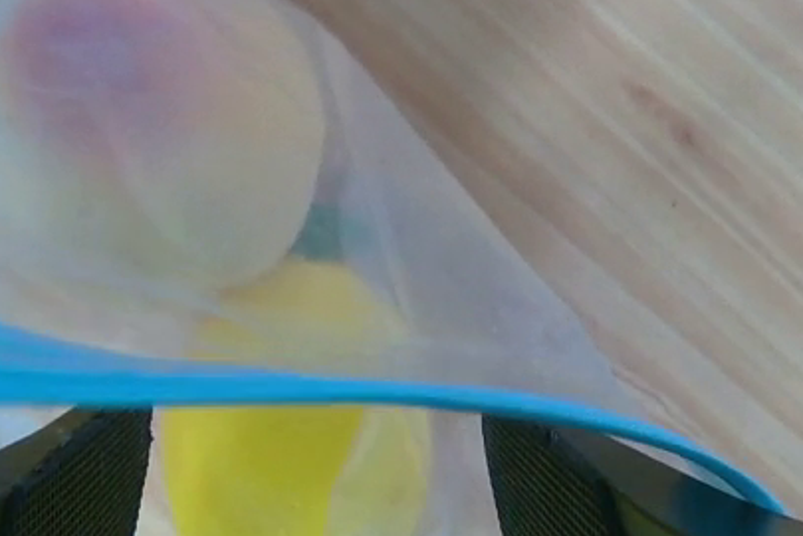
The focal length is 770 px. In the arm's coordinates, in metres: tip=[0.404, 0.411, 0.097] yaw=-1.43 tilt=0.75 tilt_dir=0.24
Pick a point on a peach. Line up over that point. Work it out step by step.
Peach: pixel (139, 102)
Going straight down, the gripper lands at: (342, 323)
Error right in the picture ~ -0.055 m
Error up in the picture ~ 0.061 m
Picture right, in the arm's axes = (cos(yaw), sin(yaw)) = (cos(-1.43), sin(-1.43)) = (0.140, -0.990)
Picture up, in the arm's axes = (-sin(yaw), cos(yaw)) = (0.990, 0.140)
Move = error right * picture right + error up * picture up = -0.055 * (0.140, -0.990) + 0.061 * (0.990, 0.140) = (0.053, 0.063) m
Target = tip + move = (0.404, 0.411) + (0.053, 0.063) = (0.457, 0.474) m
Length of the move = sqrt(0.053**2 + 0.063**2) = 0.082 m
Lined up already (within 0.02 m)? 0.082 >= 0.02, so no
